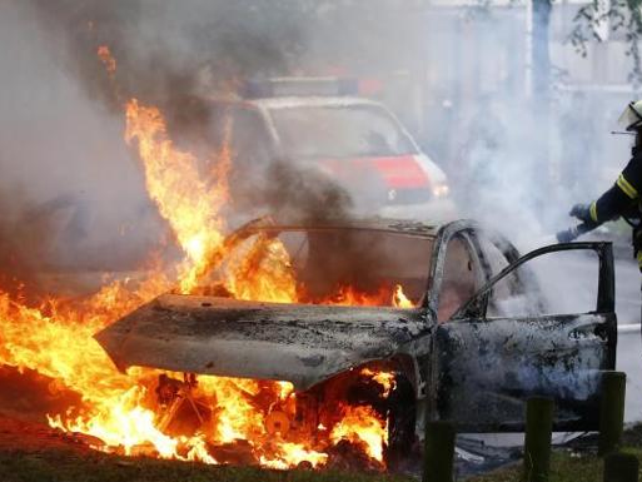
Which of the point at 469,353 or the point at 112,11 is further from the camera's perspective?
the point at 112,11

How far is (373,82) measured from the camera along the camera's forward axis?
28.4 m

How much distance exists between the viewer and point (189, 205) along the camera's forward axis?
1701cm

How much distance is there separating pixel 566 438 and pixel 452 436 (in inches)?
228

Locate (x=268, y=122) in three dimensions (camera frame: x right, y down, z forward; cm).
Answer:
(-54, -123, 2430)

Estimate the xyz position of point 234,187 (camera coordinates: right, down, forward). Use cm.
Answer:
(-69, -43, 1870)

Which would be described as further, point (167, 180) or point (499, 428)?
point (167, 180)

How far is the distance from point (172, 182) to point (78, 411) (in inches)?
135

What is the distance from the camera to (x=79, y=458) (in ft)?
39.5

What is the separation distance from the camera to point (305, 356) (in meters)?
11.4

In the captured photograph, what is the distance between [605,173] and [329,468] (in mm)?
26753

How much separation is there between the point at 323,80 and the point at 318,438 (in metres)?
13.5

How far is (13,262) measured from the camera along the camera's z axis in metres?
19.2

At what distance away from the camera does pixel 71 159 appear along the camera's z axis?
23186 mm

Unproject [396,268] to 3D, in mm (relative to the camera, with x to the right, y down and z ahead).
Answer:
(460, 169, 14418)

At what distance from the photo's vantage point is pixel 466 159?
29.2 metres

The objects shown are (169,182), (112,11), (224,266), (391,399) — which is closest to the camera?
(391,399)

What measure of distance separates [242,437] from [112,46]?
10.8 meters

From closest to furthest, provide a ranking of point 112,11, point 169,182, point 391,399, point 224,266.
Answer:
point 391,399, point 224,266, point 169,182, point 112,11

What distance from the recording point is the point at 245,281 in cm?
1476

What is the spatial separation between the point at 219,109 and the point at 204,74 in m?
0.47

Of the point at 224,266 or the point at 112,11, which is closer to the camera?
the point at 224,266

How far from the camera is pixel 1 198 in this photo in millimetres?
21582
